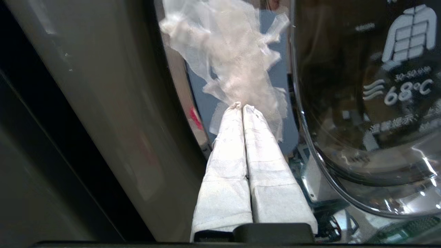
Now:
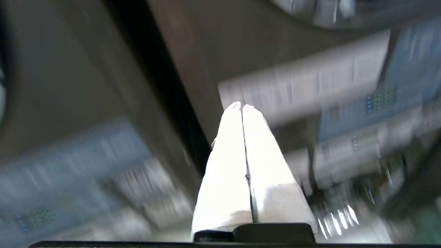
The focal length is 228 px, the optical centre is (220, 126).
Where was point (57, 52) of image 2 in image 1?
out of view
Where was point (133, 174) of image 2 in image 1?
out of view
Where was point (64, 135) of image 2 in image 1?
out of view
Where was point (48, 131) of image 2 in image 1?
out of view
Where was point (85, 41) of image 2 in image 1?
out of view
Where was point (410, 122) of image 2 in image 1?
out of view
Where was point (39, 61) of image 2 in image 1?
out of view
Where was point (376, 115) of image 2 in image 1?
out of view
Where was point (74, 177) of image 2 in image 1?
out of view
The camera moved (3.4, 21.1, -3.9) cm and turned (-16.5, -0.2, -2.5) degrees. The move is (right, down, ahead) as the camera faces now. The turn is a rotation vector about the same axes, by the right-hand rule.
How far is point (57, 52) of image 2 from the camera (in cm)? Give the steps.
Same point in image 1: out of view, so can't triangulate
Estimated depth: about 27.0 cm
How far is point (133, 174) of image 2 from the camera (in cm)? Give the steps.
Same point in image 1: out of view, so can't triangulate
Estimated depth: about 43.6 cm
